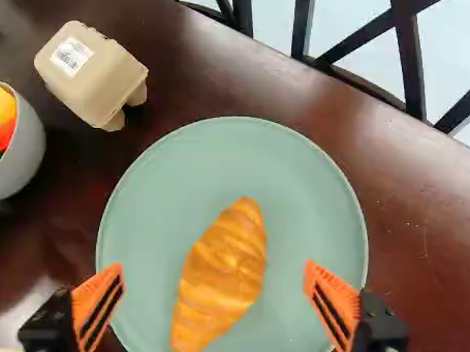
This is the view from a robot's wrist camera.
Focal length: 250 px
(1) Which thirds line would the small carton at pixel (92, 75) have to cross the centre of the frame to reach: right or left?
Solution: Right.
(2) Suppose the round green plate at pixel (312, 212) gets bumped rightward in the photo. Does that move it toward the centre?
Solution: No.
